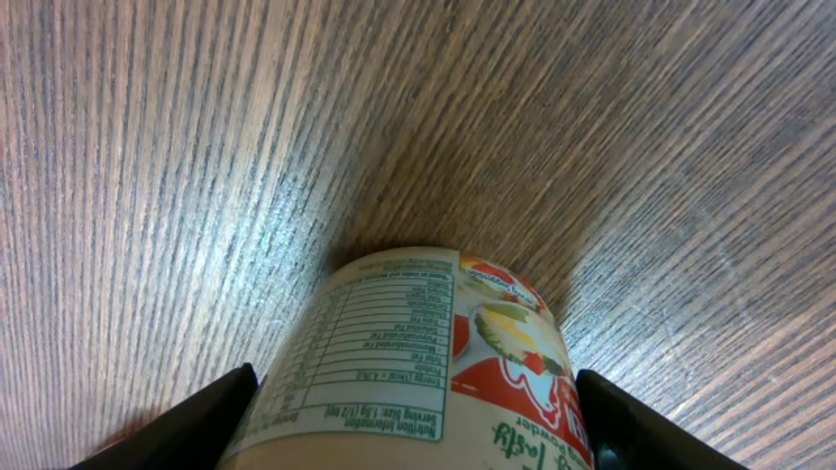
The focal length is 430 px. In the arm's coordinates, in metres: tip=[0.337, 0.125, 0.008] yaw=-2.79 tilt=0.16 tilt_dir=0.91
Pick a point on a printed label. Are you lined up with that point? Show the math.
Printed label: at (418, 346)
Where the gripper would land: (424, 327)
Error right in the image ~ 0.003 m
Error up in the image ~ 0.026 m (measured in the arm's xy plane; from this camera angle, the point appears below the landing spot)
Image right, in the arm's axes = (cos(yaw), sin(yaw)) = (cos(-2.79), sin(-2.79)) = (-0.939, -0.344)
Image up, in the arm's axes = (-sin(yaw), cos(yaw)) = (0.344, -0.939)
Move = error right * image right + error up * image up = 0.003 * (-0.939, -0.344) + 0.026 * (0.344, -0.939) = (0.006, -0.025) m
New position = tip + move = (0.337, 0.125) + (0.006, -0.025) = (0.343, 0.100) m
Length of the move = sqrt(0.006**2 + (-0.025)**2) = 0.026 m
Lined up (within 0.02 m)? 0.026 >= 0.02, so no
